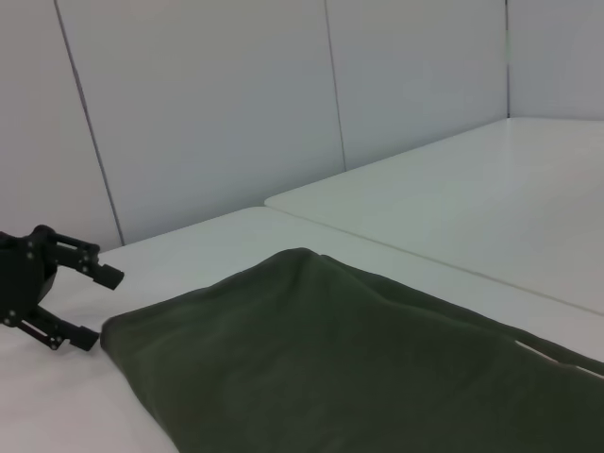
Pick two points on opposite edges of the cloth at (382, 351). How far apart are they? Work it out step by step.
Physical size ≈ 36.0 cm
Edges: (107, 351), (571, 351)
Size in pixels = 571 - 107 = 464 px
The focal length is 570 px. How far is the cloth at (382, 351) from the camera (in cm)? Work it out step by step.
Distance from the camera = focal length × physical size / size in pixels = 570 × 36.0 / 464 = 44.2 cm
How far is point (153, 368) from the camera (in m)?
0.44
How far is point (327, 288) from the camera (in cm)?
52.3
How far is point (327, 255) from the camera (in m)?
0.61
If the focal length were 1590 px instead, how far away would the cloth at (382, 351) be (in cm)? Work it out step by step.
Distance from the camera = focal length × physical size / size in pixels = 1590 × 36.0 / 464 = 123.4 cm
